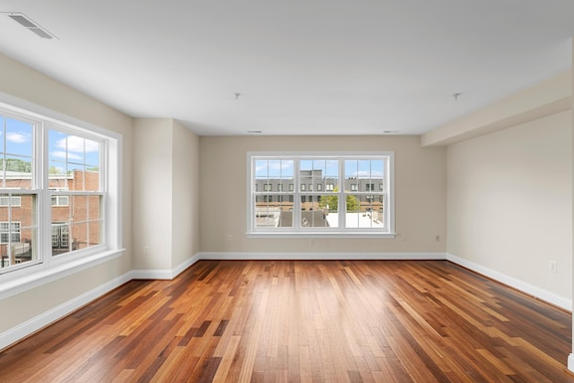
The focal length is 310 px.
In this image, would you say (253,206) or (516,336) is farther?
(253,206)

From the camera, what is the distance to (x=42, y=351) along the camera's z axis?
2.58 metres

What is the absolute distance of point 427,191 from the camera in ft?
21.0

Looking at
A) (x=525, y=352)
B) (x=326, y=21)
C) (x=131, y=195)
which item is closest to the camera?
(x=326, y=21)

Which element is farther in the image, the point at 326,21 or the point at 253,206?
the point at 253,206

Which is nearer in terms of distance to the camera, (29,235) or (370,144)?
(29,235)

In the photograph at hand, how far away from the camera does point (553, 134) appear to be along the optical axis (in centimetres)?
389

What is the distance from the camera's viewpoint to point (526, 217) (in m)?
4.32

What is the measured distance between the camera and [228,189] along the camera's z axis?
20.9 ft

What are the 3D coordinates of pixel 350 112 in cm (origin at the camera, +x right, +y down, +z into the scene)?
(91, -112, 455)

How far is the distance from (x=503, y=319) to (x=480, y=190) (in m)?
2.64

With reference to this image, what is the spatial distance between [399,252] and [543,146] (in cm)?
309

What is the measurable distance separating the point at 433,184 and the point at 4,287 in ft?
21.7

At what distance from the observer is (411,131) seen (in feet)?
19.6

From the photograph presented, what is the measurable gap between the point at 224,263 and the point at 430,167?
4.54m

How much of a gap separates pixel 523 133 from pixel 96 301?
19.8ft

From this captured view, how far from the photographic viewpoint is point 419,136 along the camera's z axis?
6.42 metres

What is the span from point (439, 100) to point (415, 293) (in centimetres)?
252

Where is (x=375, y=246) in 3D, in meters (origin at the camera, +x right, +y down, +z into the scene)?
(1.80, 1.12, 6.36)

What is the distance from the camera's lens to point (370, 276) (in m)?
5.10

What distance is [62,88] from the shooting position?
3390 millimetres

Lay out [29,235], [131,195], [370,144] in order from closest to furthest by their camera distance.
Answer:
[29,235], [131,195], [370,144]

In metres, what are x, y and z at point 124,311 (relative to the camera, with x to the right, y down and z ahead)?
(-1.83, 1.36, 3.50)
